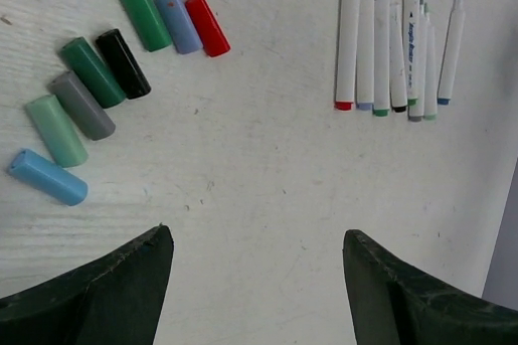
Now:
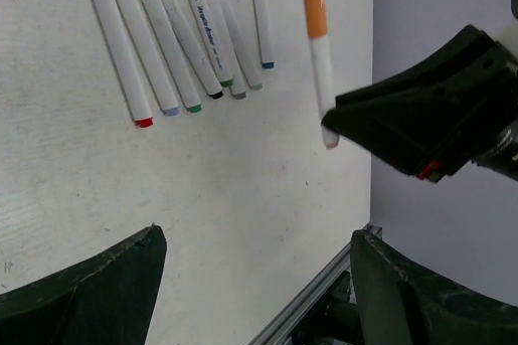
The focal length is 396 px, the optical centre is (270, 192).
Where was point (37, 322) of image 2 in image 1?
on the gripper
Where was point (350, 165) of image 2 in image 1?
[478, 236]
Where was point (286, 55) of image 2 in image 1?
[458, 99]
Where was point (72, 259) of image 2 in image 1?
[253, 204]
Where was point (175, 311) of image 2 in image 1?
[304, 304]
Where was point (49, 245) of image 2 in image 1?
[242, 183]
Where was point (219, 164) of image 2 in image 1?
[380, 176]
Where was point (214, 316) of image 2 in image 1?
[330, 329]
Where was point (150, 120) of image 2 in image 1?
[349, 104]
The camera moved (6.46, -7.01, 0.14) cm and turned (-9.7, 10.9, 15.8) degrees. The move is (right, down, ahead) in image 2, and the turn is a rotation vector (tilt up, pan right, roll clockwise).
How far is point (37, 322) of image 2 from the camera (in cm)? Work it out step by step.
Match in image 1: it moves with the camera, so can't triangulate
Depth by eye: about 7.1 cm
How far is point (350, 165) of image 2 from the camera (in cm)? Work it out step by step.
Match in image 1: (478, 236)
Lens distortion: small
Corrected for the turn = (478, 236) rotated by (9.7, -10.9, -15.8) degrees = (386, 124)
Disparity in y = 124 - 165 = -41 px
Pixels from centre = 124 - 192 = -68 px
Depth = (focal length * move down - pixels from centre * move ahead) / disparity = (396 * (-7.01) - (-68) * 0.14) / (-41) = (-2775.96 - (-9.52)) / (-41) = -2766.44 / (-41) = 67.5 cm
